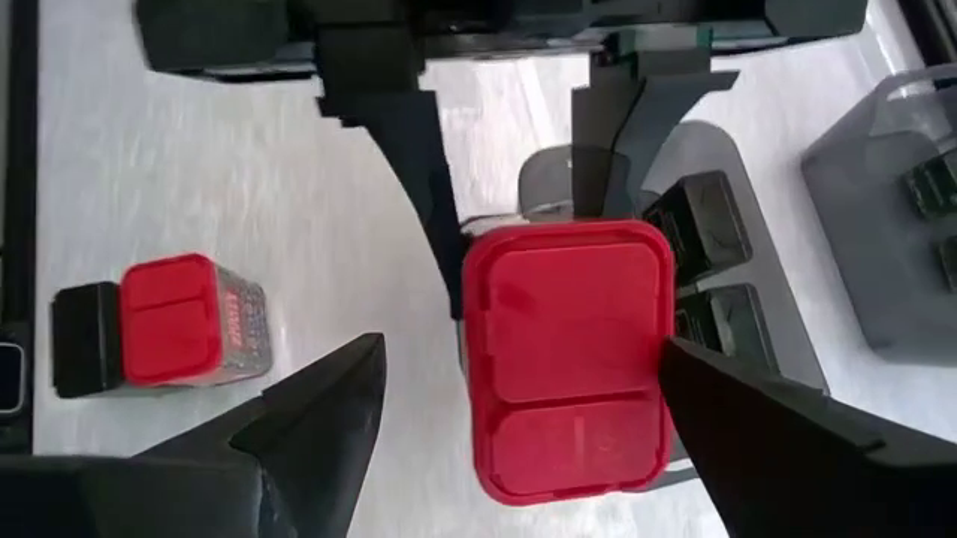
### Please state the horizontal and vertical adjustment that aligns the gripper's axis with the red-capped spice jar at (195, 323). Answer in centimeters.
16.2 left, 5.8 down

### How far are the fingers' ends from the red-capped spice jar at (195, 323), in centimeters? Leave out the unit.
21.5

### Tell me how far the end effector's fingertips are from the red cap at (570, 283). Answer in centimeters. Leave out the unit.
2.0

